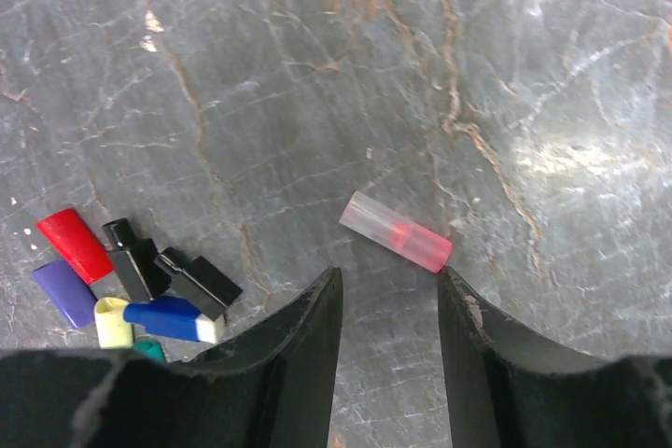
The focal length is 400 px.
**Question:** How far to go forward till I'm level with the pink cap? Use inches.
**Answer:** 0.5 in

**Question:** How far left/right must the TCP travel to sit in line with the pink cap? Use inches.
**Answer:** Left: 0.3 in

